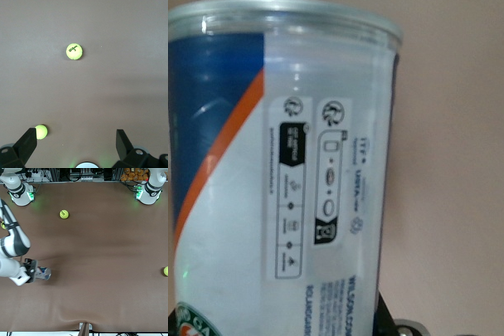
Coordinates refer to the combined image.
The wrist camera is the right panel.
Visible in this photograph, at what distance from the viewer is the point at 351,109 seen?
99mm

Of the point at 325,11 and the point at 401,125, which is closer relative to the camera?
the point at 325,11

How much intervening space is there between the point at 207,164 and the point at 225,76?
26 mm

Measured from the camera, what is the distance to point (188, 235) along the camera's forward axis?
96 millimetres

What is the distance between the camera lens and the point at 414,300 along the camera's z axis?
24.7 centimetres

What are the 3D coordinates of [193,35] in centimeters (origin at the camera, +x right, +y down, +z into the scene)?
(-4.1, -3.8, 9.0)

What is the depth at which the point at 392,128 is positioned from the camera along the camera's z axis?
0.252 m

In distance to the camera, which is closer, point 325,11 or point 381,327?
point 325,11

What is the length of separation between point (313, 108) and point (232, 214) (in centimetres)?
3.9

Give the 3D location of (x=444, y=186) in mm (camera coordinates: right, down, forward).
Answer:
(81, 14, 248)

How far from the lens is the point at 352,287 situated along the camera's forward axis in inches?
4.16

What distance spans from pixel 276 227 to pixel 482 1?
0.242 meters

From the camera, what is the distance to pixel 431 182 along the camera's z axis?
0.248 m

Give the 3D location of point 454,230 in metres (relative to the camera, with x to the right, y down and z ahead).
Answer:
(0.088, 0.047, 0.247)

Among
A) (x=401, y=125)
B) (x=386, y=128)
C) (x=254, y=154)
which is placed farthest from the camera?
(x=401, y=125)

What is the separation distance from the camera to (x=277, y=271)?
95mm

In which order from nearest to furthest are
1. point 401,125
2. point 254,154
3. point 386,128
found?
1. point 254,154
2. point 386,128
3. point 401,125

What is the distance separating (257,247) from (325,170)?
3.1 centimetres

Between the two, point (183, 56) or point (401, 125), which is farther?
point (401, 125)

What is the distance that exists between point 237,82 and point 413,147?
183 millimetres

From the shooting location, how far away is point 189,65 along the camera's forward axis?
0.297ft

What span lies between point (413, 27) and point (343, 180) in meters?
0.196

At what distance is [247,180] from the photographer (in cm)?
9.2
